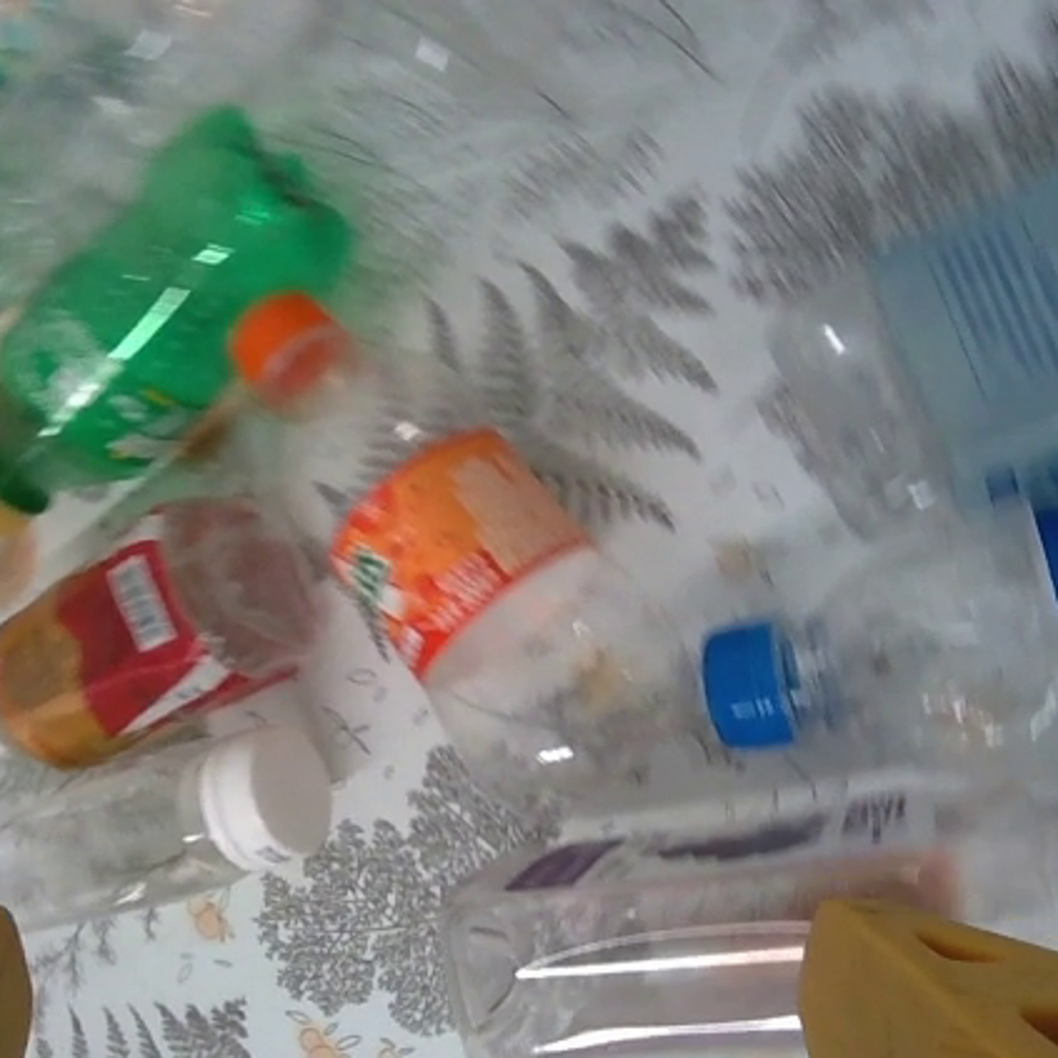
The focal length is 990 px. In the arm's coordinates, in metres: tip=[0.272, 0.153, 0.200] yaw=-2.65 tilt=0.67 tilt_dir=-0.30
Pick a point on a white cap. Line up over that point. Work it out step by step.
White cap: at (261, 781)
Spot straight below the gripper: (735, 748)
Error right in the image ~ -0.123 m
Error up in the image ~ -0.015 m
Image right, in the arm's axes = (cos(yaw), sin(yaw)) = (cos(-2.65), sin(-2.65)) = (-0.882, -0.472)
Image up, in the arm's axes = (-sin(yaw), cos(yaw)) = (0.472, -0.882)
Move = error right * image right + error up * image up = -0.123 * (-0.882, -0.472) + (-0.015) * (0.472, -0.882) = (0.101, 0.071) m
New position = tip + move = (0.272, 0.153) + (0.101, 0.071) = (0.373, 0.224) m
Distance to move = sqrt(0.101**2 + 0.071**2) = 0.123 m
Lined up before moving (within 0.02 m)? 0.123 >= 0.02, so no
